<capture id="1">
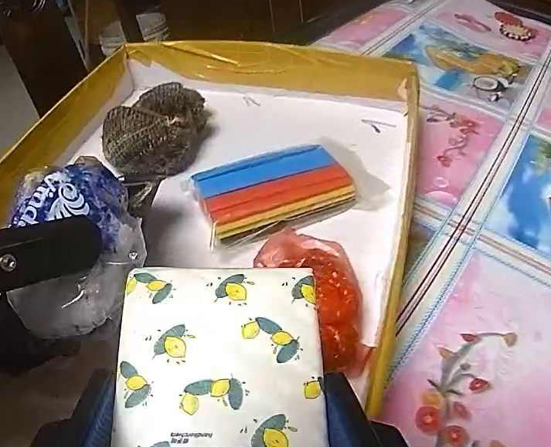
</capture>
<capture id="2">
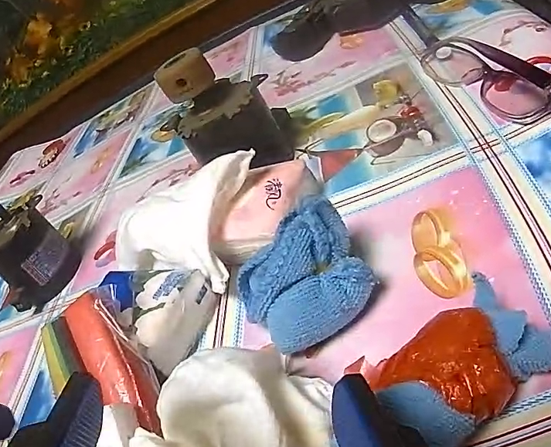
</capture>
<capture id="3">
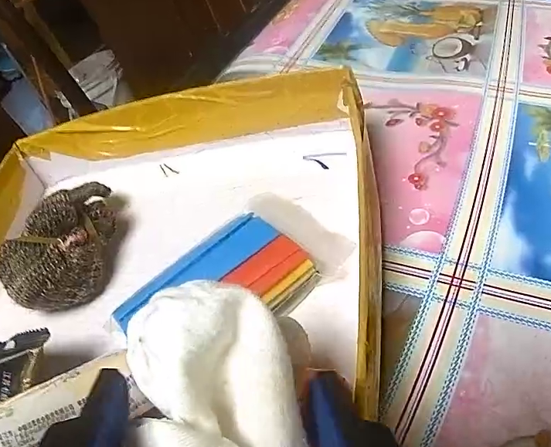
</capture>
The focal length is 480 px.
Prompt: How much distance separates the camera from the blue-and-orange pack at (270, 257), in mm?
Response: 200

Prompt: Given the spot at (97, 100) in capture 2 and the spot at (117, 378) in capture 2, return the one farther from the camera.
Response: spot at (97, 100) in capture 2

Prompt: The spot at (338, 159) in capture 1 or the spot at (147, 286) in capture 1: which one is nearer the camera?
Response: spot at (147, 286) in capture 1

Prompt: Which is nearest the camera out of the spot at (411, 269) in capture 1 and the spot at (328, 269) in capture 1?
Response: spot at (328, 269) in capture 1

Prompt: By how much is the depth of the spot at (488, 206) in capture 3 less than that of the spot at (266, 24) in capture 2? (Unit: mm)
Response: 396

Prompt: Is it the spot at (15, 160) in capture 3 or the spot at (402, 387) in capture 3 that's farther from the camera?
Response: spot at (15, 160) in capture 3

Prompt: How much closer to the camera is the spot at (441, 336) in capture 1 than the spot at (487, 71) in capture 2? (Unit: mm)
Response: 64

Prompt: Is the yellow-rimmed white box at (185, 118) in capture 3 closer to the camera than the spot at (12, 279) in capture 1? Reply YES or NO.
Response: NO

